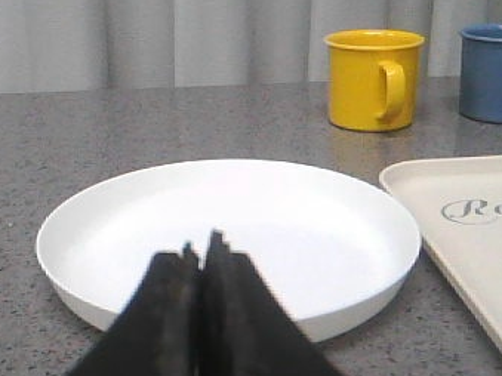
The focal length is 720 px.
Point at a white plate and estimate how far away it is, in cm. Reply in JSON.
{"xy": [332, 244], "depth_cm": 37.7}
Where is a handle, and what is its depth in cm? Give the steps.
Location: (396, 79)
Endpoints: (390, 119), (392, 61)
Size in the image = √((392 − 390)² + (119 − 61)²) = 58 px
Real size ≈ 4.4 cm
Distance from the camera = focal length × real size ÷ size in the image = 720 × 4.4 ÷ 58 = 54.6 cm
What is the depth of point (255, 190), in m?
0.44
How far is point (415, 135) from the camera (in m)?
0.55
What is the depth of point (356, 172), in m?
0.48
